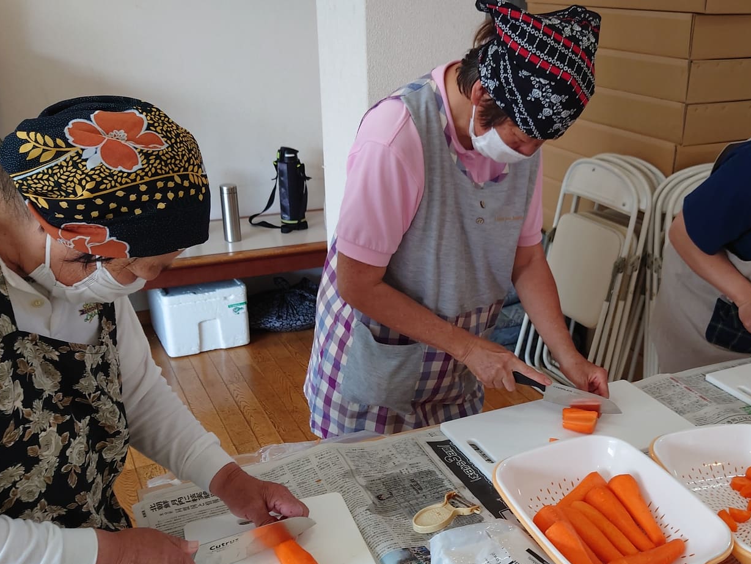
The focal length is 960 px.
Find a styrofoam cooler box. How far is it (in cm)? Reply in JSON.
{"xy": [200, 316], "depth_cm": 378.0}
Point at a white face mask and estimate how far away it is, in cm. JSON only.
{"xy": [87, 285], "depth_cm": 126.7}
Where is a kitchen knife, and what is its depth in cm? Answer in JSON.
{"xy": [567, 395], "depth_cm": 174.5}
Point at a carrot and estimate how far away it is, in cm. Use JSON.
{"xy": [645, 563], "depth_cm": 134.9}
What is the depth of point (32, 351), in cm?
126.4
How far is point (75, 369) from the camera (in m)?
1.33
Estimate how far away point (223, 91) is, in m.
3.92
